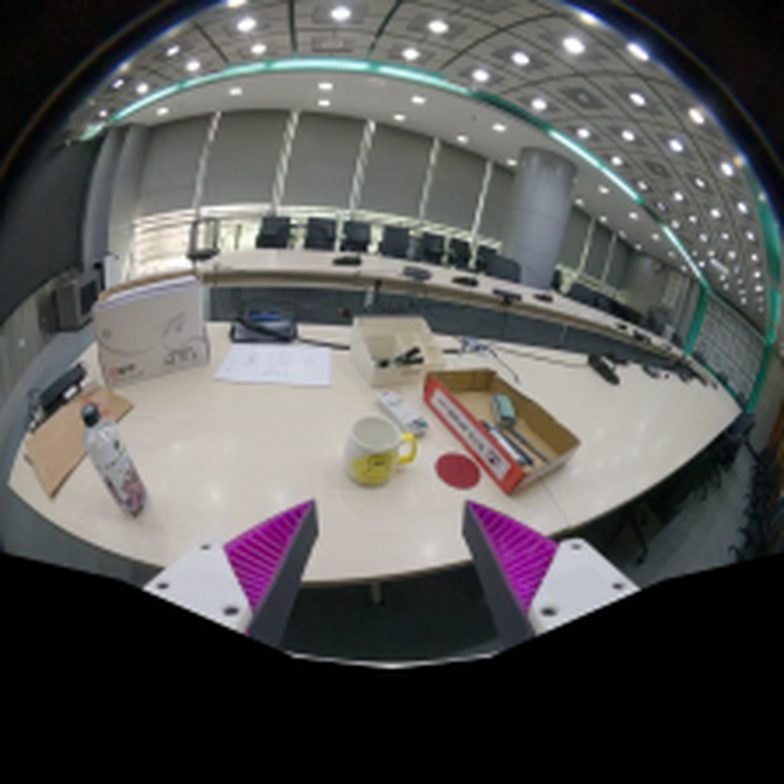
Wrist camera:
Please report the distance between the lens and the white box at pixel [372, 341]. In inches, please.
31.3 in
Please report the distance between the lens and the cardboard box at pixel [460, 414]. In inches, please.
24.7 in
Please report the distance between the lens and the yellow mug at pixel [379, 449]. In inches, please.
17.8 in
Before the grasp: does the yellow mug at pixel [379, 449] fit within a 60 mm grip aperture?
No
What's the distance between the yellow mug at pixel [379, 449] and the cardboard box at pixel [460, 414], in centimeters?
24.1 cm
